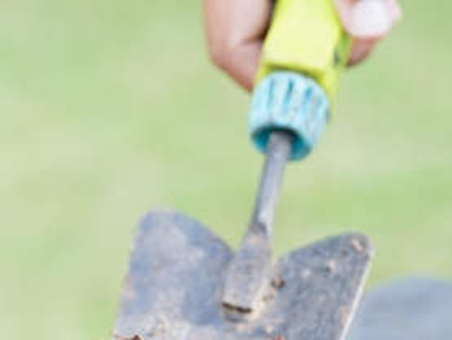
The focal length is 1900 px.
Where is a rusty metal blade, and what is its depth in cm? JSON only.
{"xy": [199, 277], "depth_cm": 67.0}
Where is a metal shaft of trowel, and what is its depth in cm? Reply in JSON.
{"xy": [258, 232], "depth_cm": 67.6}
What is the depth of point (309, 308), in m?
0.650
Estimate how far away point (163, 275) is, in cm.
66.6
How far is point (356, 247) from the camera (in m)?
0.663
